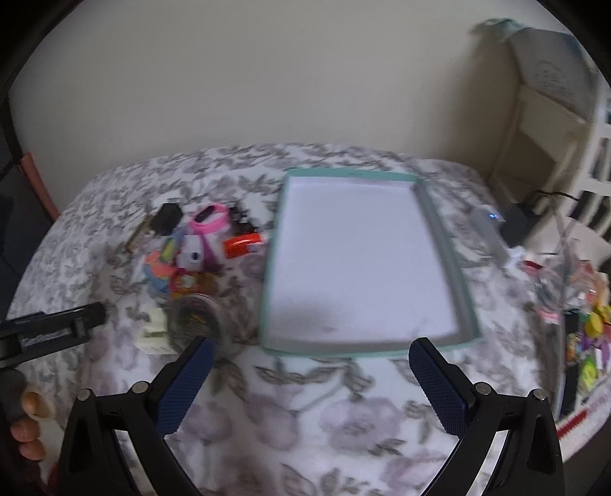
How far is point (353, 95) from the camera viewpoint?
1.296 ft

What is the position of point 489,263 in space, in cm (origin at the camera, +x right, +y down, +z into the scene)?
(27.0, -0.8, 27.8)

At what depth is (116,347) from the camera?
0.716 ft

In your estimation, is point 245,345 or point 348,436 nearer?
point 348,436

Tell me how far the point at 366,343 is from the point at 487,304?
0.179 meters

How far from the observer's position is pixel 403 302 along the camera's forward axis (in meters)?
0.249

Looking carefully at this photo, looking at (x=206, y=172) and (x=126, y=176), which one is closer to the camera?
(x=206, y=172)

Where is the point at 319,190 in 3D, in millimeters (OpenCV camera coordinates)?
(16, -127, 368)

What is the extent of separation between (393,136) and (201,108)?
470mm

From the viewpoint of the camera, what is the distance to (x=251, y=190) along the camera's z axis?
1.245 feet

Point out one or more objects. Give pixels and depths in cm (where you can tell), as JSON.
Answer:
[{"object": "empty teal-rimmed tray", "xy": [464, 301], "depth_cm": 22.8}, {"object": "glass jar", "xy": [554, 282]}, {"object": "black plug", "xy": [517, 223]}, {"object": "white shelf", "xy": [554, 126]}]

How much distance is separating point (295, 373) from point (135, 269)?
11.28 inches

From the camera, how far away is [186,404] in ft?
0.236

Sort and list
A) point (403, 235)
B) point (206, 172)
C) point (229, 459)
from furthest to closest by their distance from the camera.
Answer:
point (206, 172) → point (403, 235) → point (229, 459)

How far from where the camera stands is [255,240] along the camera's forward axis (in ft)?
0.946

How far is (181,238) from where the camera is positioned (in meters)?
0.272

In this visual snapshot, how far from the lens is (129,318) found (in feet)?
0.800

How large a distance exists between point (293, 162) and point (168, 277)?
31.5 cm
